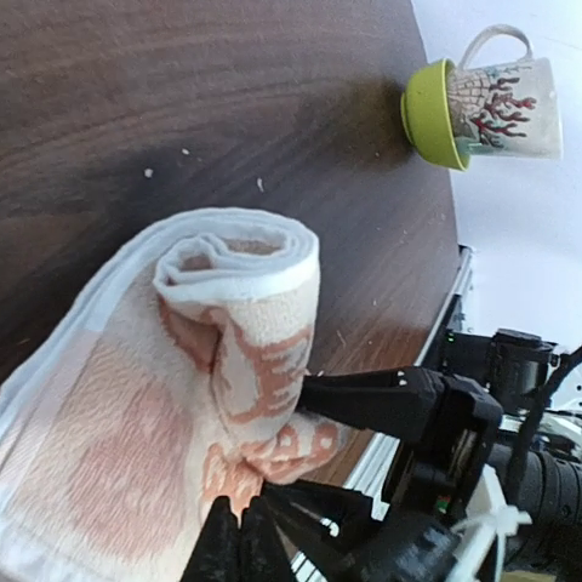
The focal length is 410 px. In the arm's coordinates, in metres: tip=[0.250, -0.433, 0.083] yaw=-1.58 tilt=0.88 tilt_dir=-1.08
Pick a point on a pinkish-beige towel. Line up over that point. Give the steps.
Pinkish-beige towel: pixel (149, 409)
Where the gripper would land: (136, 460)
Offset right in the image: about 0.009 m
Offset up in the image: about 0.016 m
Image right, in the arm's axes = (cos(yaw), sin(yaw)) = (cos(-1.58), sin(-1.58)) = (-0.009, -1.000)
Image up, in the arm's axes = (-sin(yaw), cos(yaw)) = (1.000, -0.009)
Move = offset right * image right + offset up * image up = 0.009 * (-0.009, -1.000) + 0.016 * (1.000, -0.009) = (0.016, -0.009) m
Goal = tip + move = (0.250, -0.433) + (0.016, -0.009) = (0.266, -0.442) m
Distance to move = sqrt(0.016^2 + (-0.009)^2) = 0.018 m
Lined up to begin with (within 0.02 m)? 0.018 < 0.02, so yes
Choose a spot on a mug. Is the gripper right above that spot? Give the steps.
Mug: pixel (503, 108)
Where the gripper would land: (136, 460)
Offset right in the image: about 0.279 m
Offset up in the image: about 0.206 m
Image right, in the arm's axes = (cos(yaw), sin(yaw)) = (cos(-1.58), sin(-1.58)) = (-0.009, -1.000)
Image up, in the arm's axes = (-sin(yaw), cos(yaw)) = (1.000, -0.009)
Move = offset right * image right + offset up * image up = 0.279 * (-0.009, -1.000) + 0.206 * (1.000, -0.009) = (0.203, -0.281) m
Goal = tip + move = (0.250, -0.433) + (0.203, -0.281) = (0.453, -0.714) m
Distance to move = sqrt(0.203^2 + (-0.281)^2) = 0.347 m
Lined up (within 0.02 m)? 0.347 >= 0.02, so no
